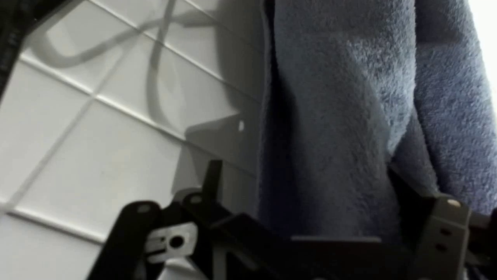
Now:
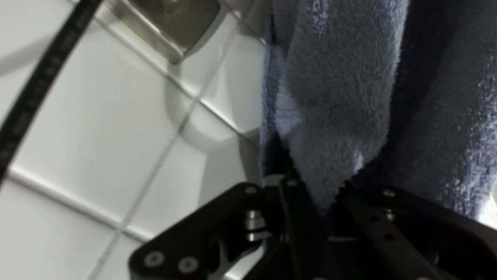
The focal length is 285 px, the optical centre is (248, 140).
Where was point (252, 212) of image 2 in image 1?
on the gripper
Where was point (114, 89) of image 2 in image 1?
out of view
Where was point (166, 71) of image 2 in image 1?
out of view
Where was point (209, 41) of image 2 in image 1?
out of view
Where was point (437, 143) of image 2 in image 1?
out of view
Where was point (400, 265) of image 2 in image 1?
on the gripper
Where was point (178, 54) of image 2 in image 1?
out of view
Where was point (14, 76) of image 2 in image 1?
out of view
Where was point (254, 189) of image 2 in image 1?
on the gripper
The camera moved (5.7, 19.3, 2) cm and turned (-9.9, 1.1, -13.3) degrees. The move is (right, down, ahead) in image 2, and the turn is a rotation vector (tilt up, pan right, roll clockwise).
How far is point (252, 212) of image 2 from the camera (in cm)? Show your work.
Same point in image 1: it moves with the camera, so can't triangulate
Depth by eye ≈ 11.4 cm
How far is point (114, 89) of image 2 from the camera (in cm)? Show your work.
Same point in image 1: out of view, so can't triangulate
Depth by eye ≈ 13.3 cm
